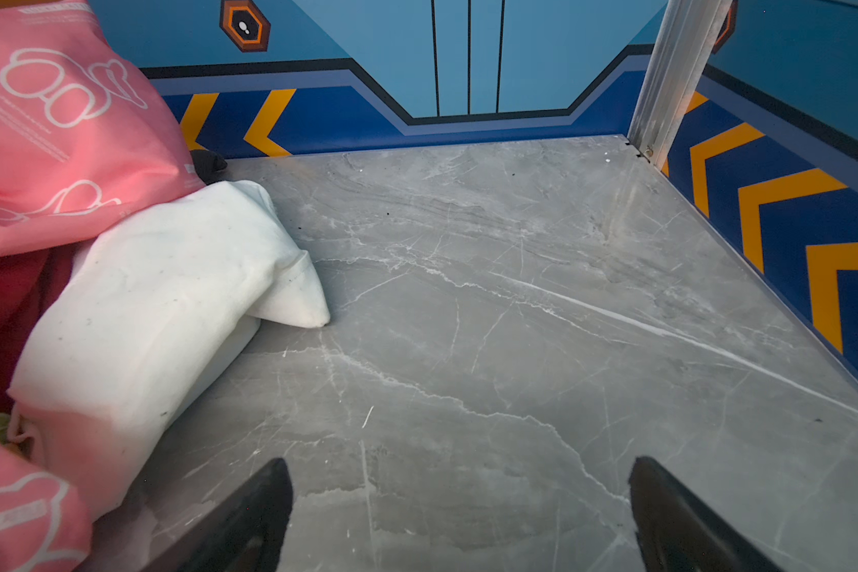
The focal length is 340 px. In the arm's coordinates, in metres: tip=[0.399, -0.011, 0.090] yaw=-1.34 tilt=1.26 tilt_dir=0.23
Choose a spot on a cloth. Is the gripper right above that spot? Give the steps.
Cloth: at (200, 263)
Going straight down, the gripper lands at: (459, 540)
Offset right in the picture ≈ -0.136 m
Offset up in the picture ≈ 0.107 m
Picture right, in the arm's axes = (cos(yaw), sin(yaw)) = (cos(-1.34), sin(-1.34)) = (0.229, -0.973)
Picture up, in the arm's axes = (-sin(yaw), cos(yaw)) = (0.973, 0.229)
Move = offset right × picture right + offset up × picture up = -0.136 × (0.229, -0.973) + 0.107 × (0.973, 0.229) = (0.073, 0.157) m
Target = tip + move = (0.399, -0.011) + (0.073, 0.157) = (0.472, 0.146) m
Distance to move = √(0.073² + 0.157²) = 0.173 m
Lined up (within 0.02 m)? 0.173 ≥ 0.02, so no
